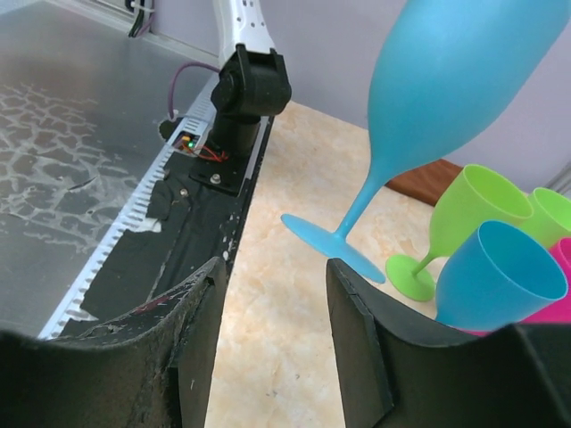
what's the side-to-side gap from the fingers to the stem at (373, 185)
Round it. Right: 6 centimetres
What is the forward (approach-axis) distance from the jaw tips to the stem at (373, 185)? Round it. 7 centimetres
